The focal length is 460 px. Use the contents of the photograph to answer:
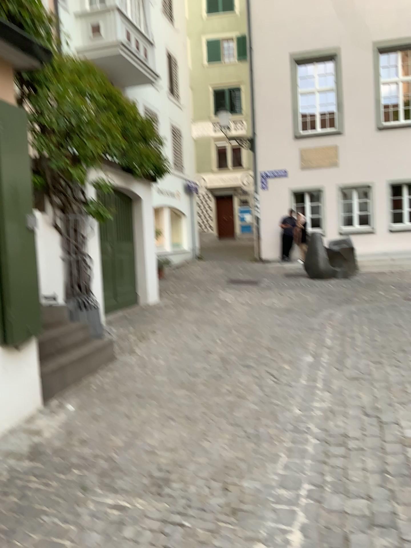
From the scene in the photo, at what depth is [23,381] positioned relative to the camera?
11.2ft

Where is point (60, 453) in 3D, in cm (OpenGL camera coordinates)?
(-93, -115, -291)

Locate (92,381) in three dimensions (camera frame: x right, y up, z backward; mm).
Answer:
(-1028, -977, -4125)

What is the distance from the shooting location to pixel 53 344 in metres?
4.27

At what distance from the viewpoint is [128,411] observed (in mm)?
3541

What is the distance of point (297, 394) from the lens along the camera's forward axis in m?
3.93

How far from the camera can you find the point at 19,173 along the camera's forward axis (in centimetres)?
321

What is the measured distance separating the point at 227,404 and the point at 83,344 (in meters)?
1.63

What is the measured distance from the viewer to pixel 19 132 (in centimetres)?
320

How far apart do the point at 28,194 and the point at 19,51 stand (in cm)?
98

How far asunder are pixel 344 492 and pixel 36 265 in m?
2.67

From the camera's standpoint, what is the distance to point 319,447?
118 inches

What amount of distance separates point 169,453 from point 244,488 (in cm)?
57

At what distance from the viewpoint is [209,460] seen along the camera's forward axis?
9.36 ft

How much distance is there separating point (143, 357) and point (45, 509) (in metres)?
2.50

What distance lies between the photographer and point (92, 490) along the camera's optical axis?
2.53 m

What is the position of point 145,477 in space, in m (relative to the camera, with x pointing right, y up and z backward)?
(-0.35, -1.18, -2.65)

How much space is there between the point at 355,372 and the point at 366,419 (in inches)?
41.2
